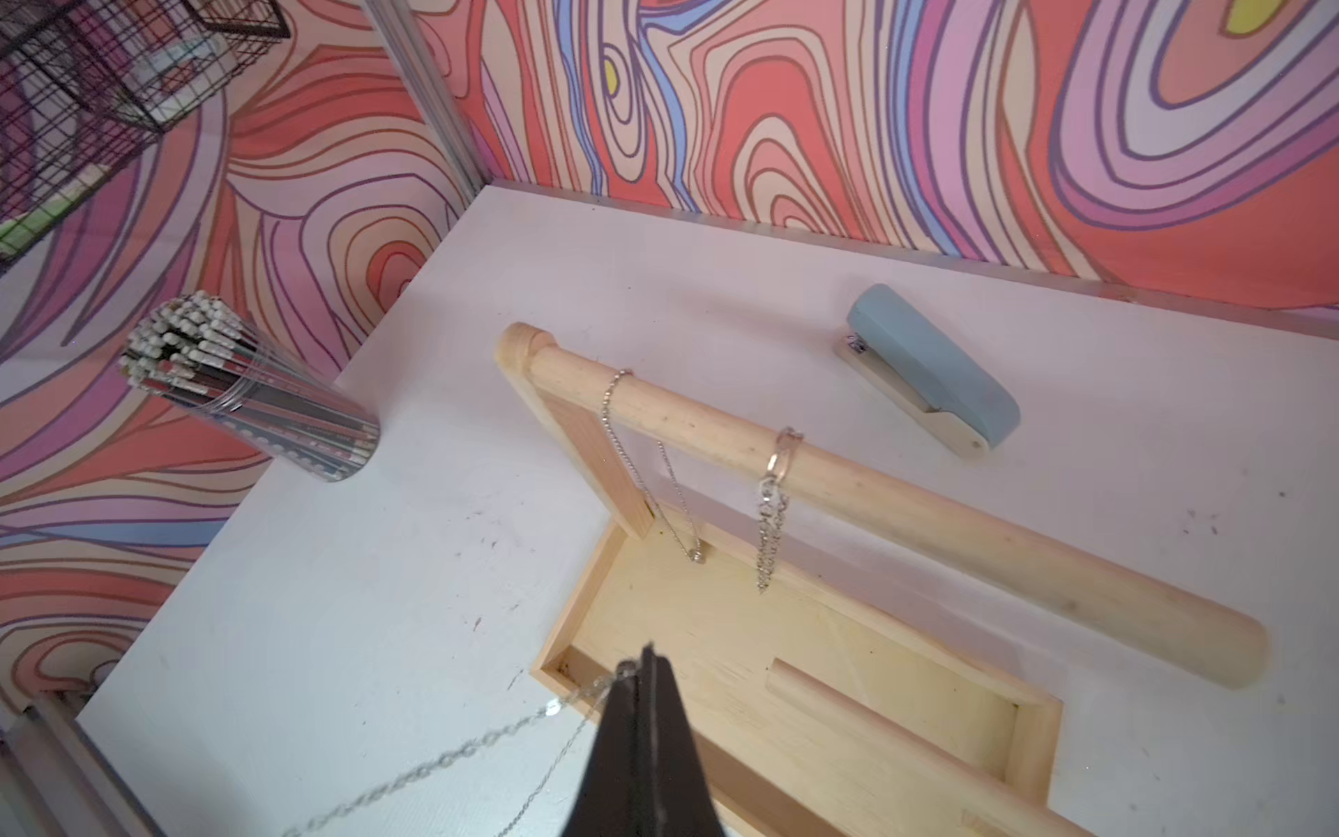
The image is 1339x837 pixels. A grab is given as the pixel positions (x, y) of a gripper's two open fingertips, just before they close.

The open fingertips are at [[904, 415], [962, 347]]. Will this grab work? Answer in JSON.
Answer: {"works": true}

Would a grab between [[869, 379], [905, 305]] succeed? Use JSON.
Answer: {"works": true}

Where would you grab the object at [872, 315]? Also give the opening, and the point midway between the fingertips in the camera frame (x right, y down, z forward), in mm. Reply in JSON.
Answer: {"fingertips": [[873, 389], [951, 335]], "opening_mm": 84, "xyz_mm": [226, -44, 397]}

